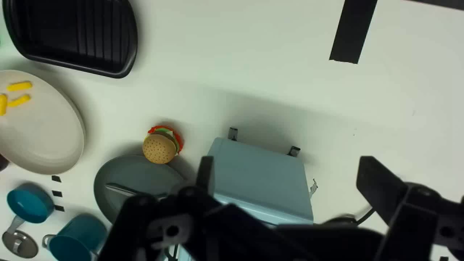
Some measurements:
### Would you mind estimating how wide the toy burger is? Answer in metres.
approximately 0.073 m

### Which object lies further away from the lens, the toy burger or the plate seen at 41,124?
the plate

### I want to know how far the toy burger seen at 163,144 is from the plate seen at 41,124. Answer in metres.
approximately 0.316 m

